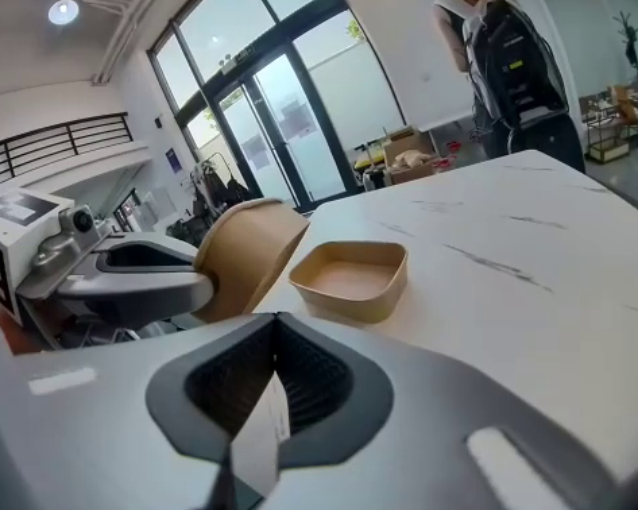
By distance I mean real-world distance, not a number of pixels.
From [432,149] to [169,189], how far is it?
4729 millimetres

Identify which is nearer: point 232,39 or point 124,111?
point 232,39

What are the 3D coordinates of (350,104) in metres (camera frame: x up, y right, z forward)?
(1.929, 0.485, 2.249)

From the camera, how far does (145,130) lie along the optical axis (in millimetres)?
2769

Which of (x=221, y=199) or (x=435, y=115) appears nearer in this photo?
(x=435, y=115)

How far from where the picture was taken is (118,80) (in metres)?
2.104

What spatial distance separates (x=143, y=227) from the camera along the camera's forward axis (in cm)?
371.0

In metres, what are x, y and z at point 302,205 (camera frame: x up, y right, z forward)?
(0.799, -0.253, 3.253)

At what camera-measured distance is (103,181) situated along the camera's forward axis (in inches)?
109.72

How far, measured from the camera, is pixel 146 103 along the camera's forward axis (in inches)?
94.71

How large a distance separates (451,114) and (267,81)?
2.489 metres

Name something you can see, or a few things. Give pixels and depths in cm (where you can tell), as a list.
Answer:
- backpack [494,39]
- held container [251,255]: 12.7 cm

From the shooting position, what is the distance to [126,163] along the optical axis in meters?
2.742

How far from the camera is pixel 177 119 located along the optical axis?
2.783 metres

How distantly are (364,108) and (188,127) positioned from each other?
3.288 meters

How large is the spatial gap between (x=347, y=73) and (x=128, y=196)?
6.261 metres

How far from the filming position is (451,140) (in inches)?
67.12

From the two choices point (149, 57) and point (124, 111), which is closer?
point (149, 57)
